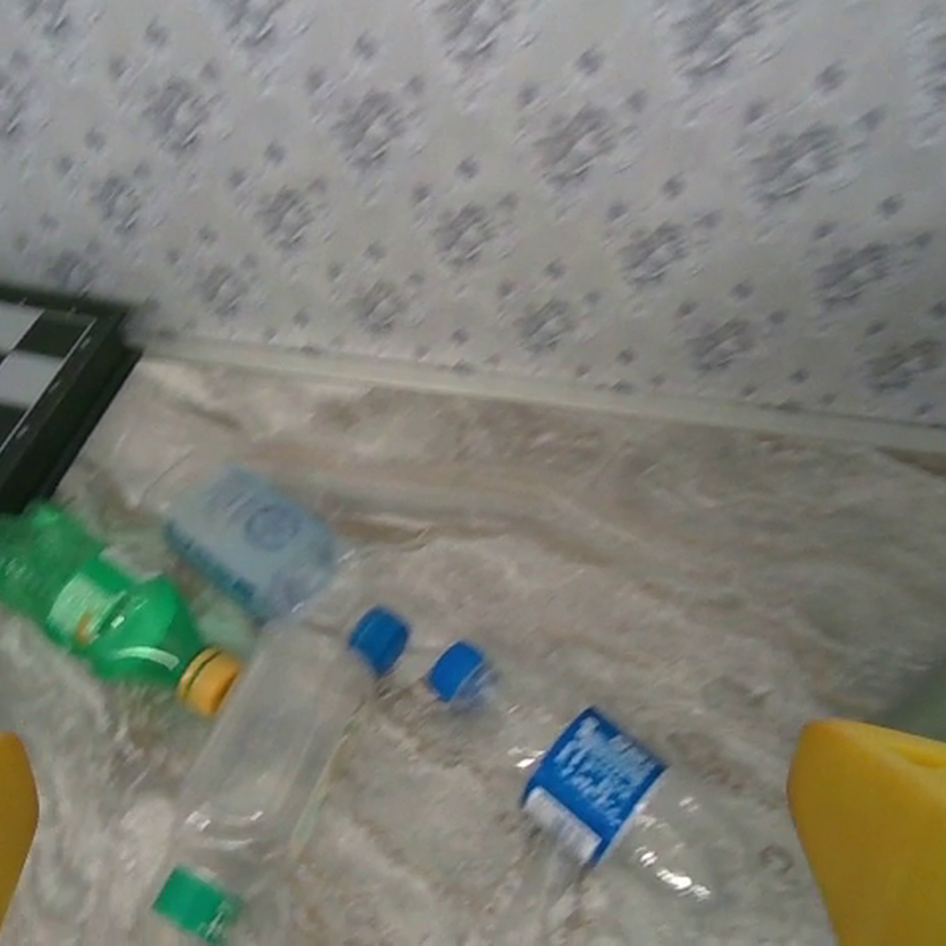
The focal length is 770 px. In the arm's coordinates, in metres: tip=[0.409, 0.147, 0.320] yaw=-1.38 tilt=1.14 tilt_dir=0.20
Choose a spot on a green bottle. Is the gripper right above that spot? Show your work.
Green bottle: at (44, 566)
Going straight down, the gripper lands: below the image
Error right in the image ≈ -0.191 m
Error up in the image ≈ 0.185 m
Image right, in the arm's axes = (cos(yaw), sin(yaw)) = (cos(-1.38), sin(-1.38)) = (0.190, -0.982)
Image up, in the arm's axes = (-sin(yaw), cos(yaw)) = (0.982, 0.190)
Move = error right * image right + error up * image up = -0.191 * (0.190, -0.982) + 0.185 * (0.982, 0.190) = (0.145, 0.223) m
New position = tip + move = (0.409, 0.147) + (0.145, 0.223) = (0.554, 0.370) m
Distance to move = sqrt(0.145^2 + 0.223^2) = 0.266 m
Lined up (within 0.02 m)? 0.266 >= 0.02, so no
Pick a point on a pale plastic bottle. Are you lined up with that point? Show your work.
Pale plastic bottle: at (255, 779)
Going straight down, the gripper lands: below the image
Error right in the image ≈ -0.073 m
Error up in the image ≈ 0.078 m
Image right, in the arm's axes = (cos(yaw), sin(yaw)) = (cos(-1.38), sin(-1.38)) = (0.190, -0.982)
Image up, in the arm's axes = (-sin(yaw), cos(yaw)) = (0.982, 0.190)
Move = error right * image right + error up * image up = -0.073 * (0.190, -0.982) + 0.078 * (0.982, 0.190) = (0.063, 0.087) m
New position = tip + move = (0.409, 0.147) + (0.063, 0.087) = (0.472, 0.234) m
Distance to move = sqrt(0.063^2 + 0.087^2) = 0.107 m
Lined up (within 0.02 m)? 0.107 >= 0.02, so no
